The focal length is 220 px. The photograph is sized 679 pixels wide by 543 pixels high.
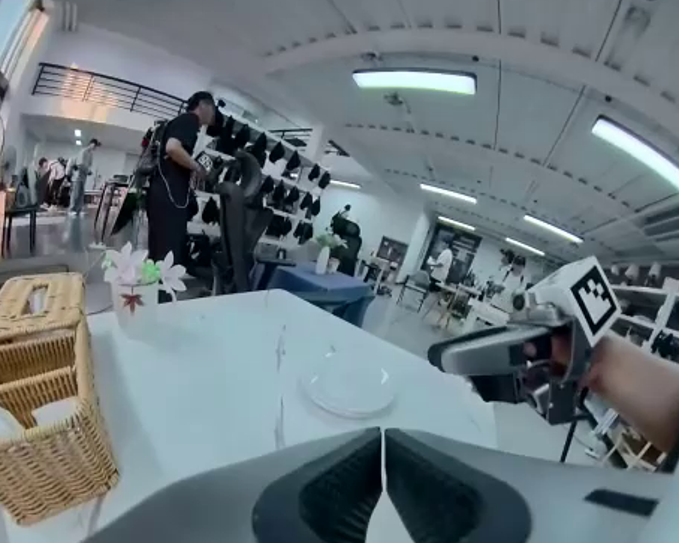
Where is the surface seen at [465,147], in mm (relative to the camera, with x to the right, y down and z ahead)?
(1852, -2018, 3041)

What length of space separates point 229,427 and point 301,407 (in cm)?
10.0

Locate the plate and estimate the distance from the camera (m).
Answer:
[347,388], 0.344 m

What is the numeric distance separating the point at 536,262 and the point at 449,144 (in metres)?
3.274

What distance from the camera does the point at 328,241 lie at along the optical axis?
1.687 m

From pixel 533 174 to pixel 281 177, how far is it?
3678 mm

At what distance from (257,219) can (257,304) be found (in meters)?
1.796

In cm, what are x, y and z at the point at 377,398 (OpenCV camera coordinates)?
(5.8, 20.8, 32.7)

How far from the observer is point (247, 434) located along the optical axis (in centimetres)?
21.5

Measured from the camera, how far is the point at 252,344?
0.406m

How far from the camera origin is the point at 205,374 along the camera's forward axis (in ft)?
0.965

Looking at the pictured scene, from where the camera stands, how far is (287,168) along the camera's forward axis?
3117 millimetres

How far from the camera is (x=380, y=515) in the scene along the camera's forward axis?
0.459ft

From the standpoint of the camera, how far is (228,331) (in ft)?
1.408

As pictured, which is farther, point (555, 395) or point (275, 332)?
point (275, 332)

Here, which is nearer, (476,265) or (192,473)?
(192,473)

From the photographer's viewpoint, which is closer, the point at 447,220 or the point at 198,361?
the point at 198,361

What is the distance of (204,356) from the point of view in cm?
33.3
